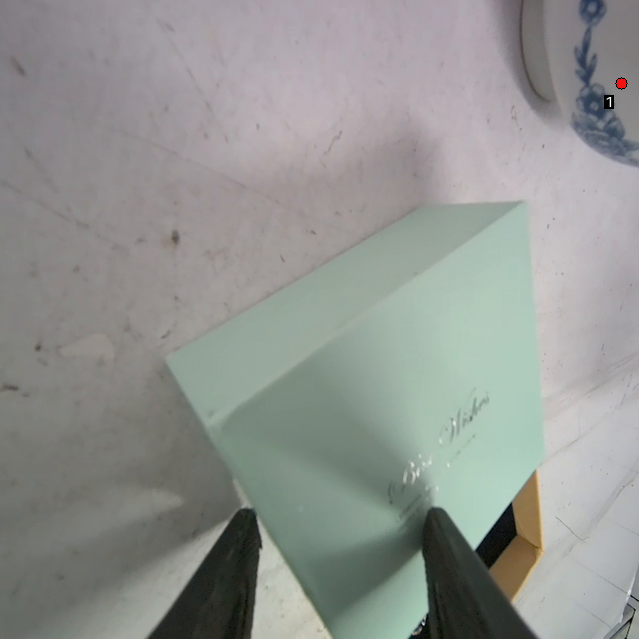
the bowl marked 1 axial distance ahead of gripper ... 52 millimeters.
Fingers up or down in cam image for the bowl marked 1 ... Up.
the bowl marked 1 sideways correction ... Right by 82 millimeters.
